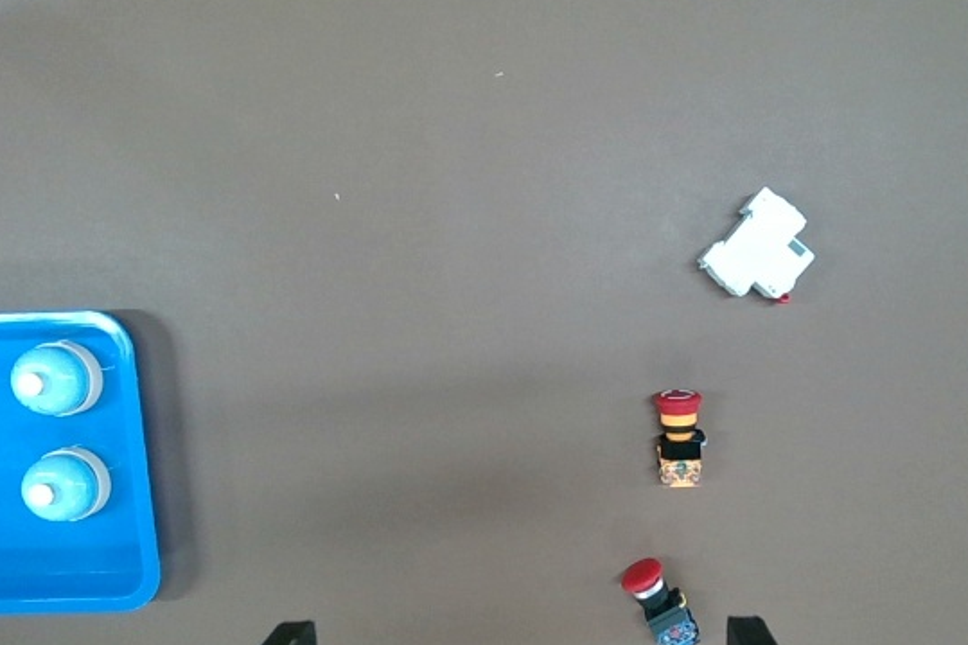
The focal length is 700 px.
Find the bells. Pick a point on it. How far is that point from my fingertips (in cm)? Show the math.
Where the fingertips would meet: pixel (522, 631), depth ≈ 16.4 cm
Bells: pixel (49, 376), depth ≈ 56.9 cm
Forward = object depth - fingertip depth = 56.9 - 16.4 = 40.5 cm
Right of the fingertips ≈ -41.8 cm
Down from the fingertips ≈ -6.1 cm
Total distance = √(forward² + right² + down²) = √(40.5² + (-41.8)² + (-6.1)²) = 58.5 cm
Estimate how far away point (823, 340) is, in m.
0.58
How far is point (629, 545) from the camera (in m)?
0.61
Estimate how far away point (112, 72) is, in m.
0.57
